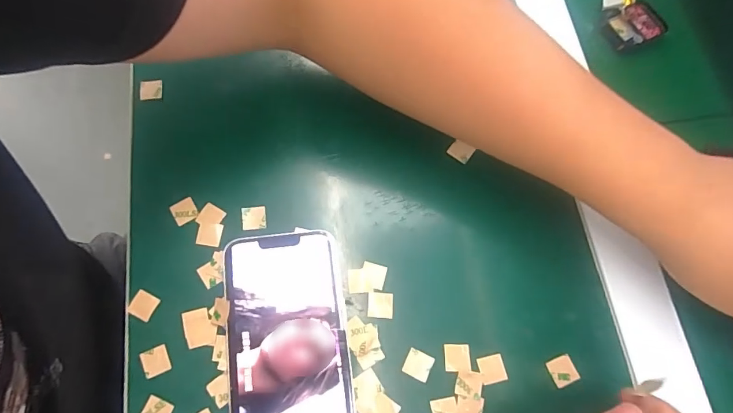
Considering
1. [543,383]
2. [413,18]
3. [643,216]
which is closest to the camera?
[413,18]

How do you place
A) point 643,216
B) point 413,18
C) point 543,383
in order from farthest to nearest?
point 543,383 > point 643,216 > point 413,18

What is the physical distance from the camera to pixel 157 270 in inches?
10.67

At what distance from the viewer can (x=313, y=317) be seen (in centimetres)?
26.0

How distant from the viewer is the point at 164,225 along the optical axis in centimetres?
28.2

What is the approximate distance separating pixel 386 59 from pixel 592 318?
199mm

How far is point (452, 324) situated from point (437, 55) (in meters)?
0.158

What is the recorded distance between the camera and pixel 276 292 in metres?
0.262

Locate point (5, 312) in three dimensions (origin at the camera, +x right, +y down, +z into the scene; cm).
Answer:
(-17.8, 5.2, 20.6)

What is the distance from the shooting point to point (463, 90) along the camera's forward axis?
0.761 feet

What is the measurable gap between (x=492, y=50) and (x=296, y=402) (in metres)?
0.214

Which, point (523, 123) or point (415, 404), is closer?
point (523, 123)

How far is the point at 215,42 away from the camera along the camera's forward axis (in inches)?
8.70

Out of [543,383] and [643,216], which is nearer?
[643,216]

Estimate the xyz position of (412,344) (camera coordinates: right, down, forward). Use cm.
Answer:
(2.8, 8.4, 26.7)

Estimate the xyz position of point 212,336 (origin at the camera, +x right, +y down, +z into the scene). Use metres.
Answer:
(-0.093, 0.079, 0.260)

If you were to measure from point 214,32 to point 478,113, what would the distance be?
14.1 cm

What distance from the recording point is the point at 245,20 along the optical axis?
21.3 centimetres

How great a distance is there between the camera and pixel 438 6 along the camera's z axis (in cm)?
21.4

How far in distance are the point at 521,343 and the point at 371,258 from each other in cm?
10.6

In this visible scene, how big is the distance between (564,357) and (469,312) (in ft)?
0.198

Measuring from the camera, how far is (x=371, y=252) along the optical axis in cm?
28.5

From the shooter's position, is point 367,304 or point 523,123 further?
point 367,304
